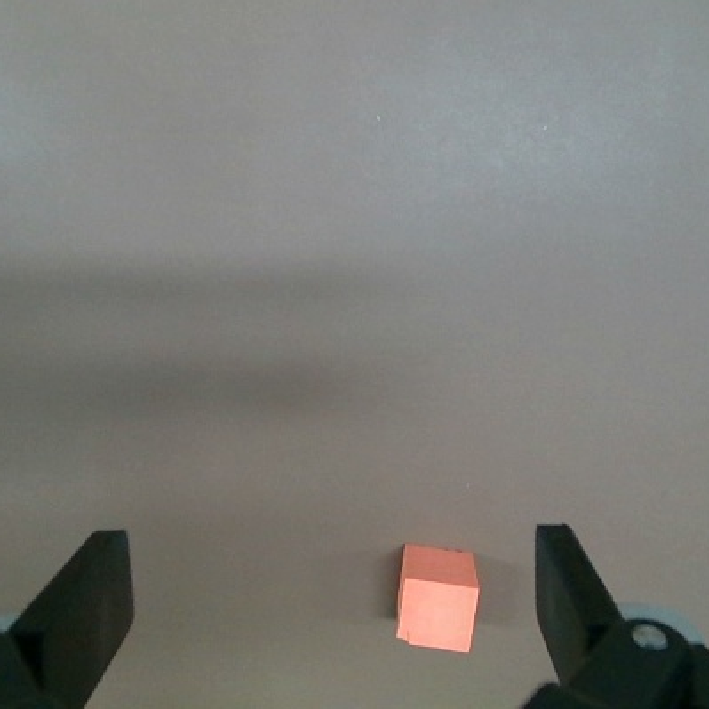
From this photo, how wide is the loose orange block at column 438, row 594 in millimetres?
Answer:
I'd put it at 67 millimeters.
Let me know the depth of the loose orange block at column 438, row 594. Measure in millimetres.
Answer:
Estimated at 565 millimeters.
